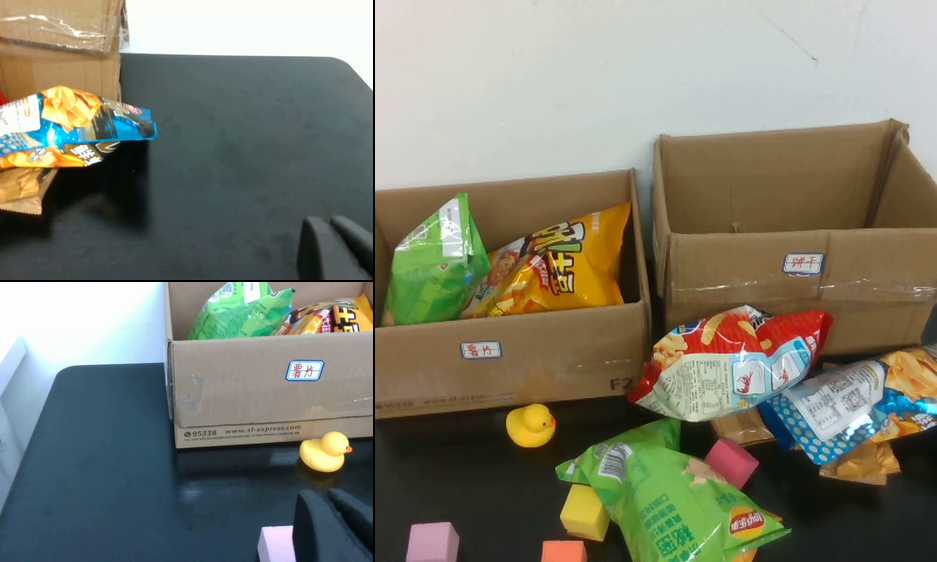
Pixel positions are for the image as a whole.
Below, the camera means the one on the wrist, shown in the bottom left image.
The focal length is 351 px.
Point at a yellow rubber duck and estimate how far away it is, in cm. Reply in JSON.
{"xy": [324, 451], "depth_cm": 41.3}
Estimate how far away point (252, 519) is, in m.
0.365
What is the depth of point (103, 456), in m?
0.439
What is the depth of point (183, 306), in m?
0.532
